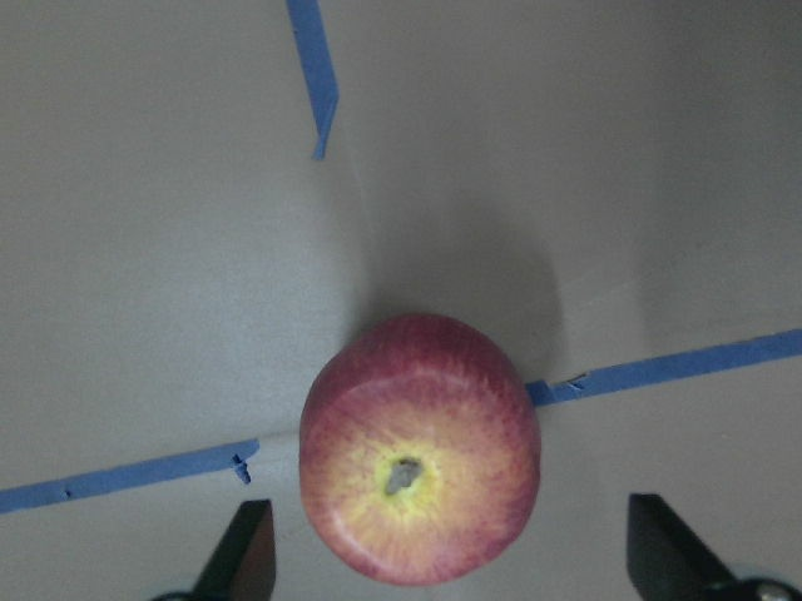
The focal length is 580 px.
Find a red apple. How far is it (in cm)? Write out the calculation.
Pixel: (421, 451)
Endpoints: (300, 450), (540, 450)
Apparent size = 540 − 300 = 240 px
Physical size ≈ 6.7 cm
Depth = focal length × physical size / apparent size = 580 × 6.7 / 240 = 16.2 cm
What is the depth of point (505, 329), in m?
0.207
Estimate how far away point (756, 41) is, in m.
0.183
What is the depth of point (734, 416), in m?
0.211
